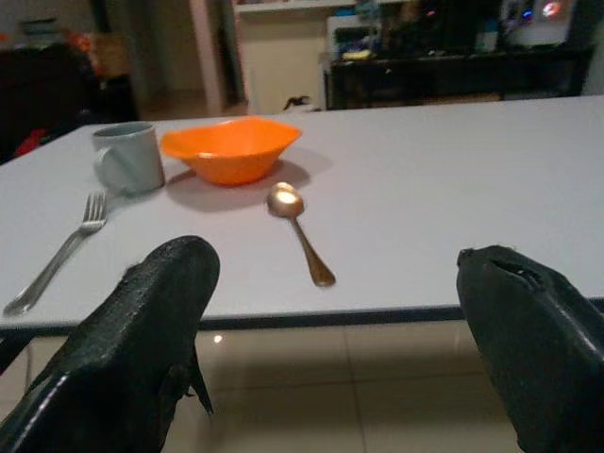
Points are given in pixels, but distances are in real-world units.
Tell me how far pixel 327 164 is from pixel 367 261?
0.804 ft

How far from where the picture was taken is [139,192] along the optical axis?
1.619 ft

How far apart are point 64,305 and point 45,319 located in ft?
0.054

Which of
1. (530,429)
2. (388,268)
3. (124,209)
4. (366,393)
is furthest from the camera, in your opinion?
(366,393)

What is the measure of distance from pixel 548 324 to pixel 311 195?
1.334 feet

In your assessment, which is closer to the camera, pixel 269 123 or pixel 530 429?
pixel 530 429

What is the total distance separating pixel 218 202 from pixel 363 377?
723 millimetres

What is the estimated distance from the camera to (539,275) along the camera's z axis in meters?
0.075

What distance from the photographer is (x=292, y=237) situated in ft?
1.267

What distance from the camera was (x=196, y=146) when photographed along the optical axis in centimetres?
55.1

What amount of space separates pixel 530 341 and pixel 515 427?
19 mm

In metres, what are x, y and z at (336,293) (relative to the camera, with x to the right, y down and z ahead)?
(0.025, 0.054, 0.307)

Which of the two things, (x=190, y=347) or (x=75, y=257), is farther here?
(x=75, y=257)

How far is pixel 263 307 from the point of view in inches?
11.67

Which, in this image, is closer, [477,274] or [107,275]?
[477,274]

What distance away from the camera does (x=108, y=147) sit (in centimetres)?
45.8

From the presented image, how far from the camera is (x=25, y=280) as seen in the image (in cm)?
33.6

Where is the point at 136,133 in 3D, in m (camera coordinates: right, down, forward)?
(-0.204, -0.112, 0.465)

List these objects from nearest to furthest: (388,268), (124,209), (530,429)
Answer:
(530,429) → (388,268) → (124,209)

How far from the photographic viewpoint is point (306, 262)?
0.346m

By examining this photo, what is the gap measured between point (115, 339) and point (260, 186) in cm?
44.7

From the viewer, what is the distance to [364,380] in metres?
0.984

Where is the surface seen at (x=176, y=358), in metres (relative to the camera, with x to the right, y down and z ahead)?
(-0.025, 0.026, 0.075)
